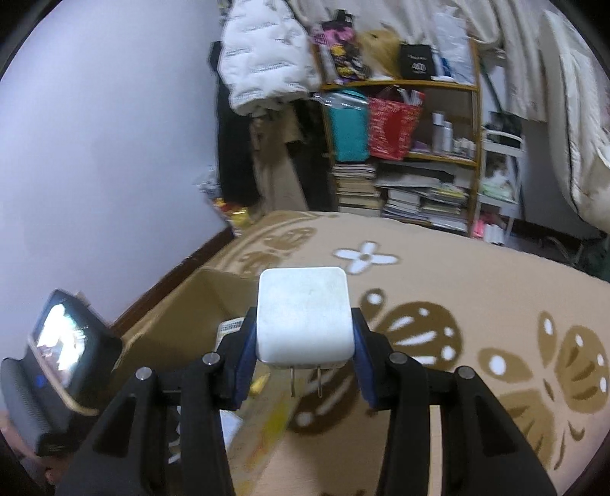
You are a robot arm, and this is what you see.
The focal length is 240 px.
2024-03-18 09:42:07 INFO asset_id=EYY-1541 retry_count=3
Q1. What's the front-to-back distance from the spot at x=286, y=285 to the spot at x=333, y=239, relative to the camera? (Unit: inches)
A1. 13.7 inches

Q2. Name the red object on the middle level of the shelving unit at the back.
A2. It is a red bag.

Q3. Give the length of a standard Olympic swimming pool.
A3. 50 metres

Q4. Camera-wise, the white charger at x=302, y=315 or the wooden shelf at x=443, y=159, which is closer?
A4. The white charger

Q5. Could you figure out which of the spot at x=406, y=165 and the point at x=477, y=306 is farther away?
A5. The spot at x=406, y=165

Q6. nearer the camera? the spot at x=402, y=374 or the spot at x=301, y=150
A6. The spot at x=402, y=374

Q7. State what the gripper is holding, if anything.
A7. A white plug-in charger with metal prongs

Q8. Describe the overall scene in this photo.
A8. A bedroom-like space has a bed or similar surface covered with a beige cloth printed with brown butterflies and flowers, and an open cardboard box sits on the left. Behind it, a shelving unit is filled with bags, bottles and stacks of papers or books, with clothes hanging nearby. Black gripper fingers reach in from the bottom of the view.

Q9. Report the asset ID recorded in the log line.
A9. The asset ID is EYY-1541.

